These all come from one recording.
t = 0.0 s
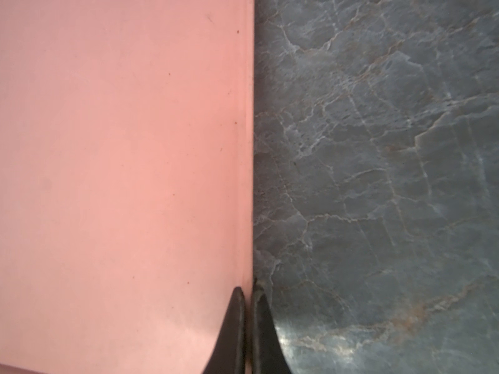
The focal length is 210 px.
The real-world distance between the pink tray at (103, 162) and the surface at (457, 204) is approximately 173 mm.
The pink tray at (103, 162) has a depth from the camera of 114 mm.
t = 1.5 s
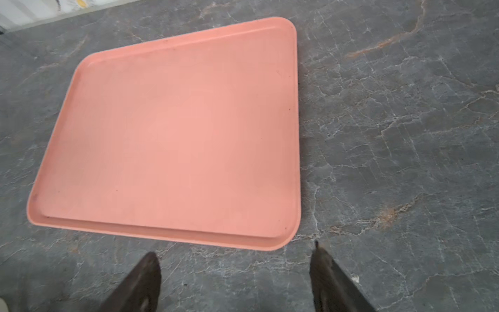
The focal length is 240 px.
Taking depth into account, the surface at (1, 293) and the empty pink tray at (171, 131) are 306 mm apart.
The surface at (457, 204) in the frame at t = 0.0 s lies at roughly 93 mm from the camera.
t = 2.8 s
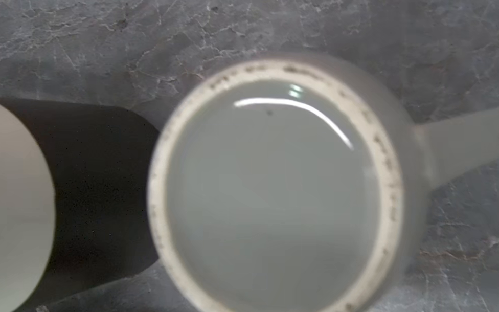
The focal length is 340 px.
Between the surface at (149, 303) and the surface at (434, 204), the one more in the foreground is the surface at (434, 204).
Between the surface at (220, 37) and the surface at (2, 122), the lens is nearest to the surface at (2, 122).
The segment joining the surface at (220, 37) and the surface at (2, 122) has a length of 99 mm.
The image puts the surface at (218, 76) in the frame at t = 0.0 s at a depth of 104 mm.
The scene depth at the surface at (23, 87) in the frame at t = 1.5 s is 441 mm.
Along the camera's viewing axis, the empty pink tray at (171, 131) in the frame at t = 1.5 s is 310 mm out.
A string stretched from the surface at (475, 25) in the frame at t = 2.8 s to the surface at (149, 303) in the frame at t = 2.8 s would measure 209 mm.
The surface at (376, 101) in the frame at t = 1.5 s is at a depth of 258 mm.
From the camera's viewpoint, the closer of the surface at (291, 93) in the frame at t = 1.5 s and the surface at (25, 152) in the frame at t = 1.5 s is the surface at (291, 93) in the frame at t = 1.5 s.
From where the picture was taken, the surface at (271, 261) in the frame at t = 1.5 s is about 243 mm away.
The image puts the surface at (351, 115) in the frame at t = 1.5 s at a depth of 260 mm.
